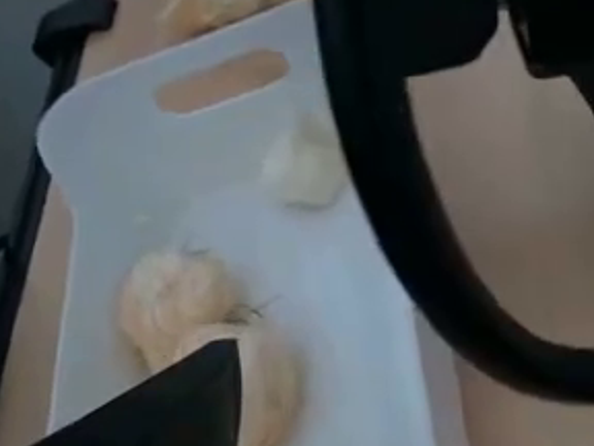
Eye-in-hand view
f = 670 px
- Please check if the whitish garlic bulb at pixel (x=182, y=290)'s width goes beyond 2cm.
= yes
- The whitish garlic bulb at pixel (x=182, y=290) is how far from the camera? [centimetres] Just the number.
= 25.2
